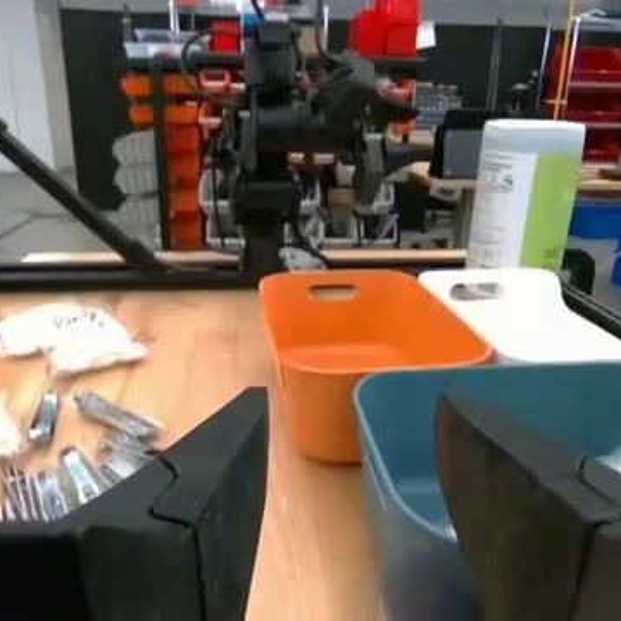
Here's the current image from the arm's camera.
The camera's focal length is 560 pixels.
Q1. In the approach direction, what's the distance between the fingertips and the orange tray at (357, 325)? (Unit: m)
A1. The gripper's remaining advance to be level with the orange tray at (357, 325) is 0.404 meters.

Q2. Should the jaws be shifted right to match up with the orange tray at (357, 325)?
A2. Yep.

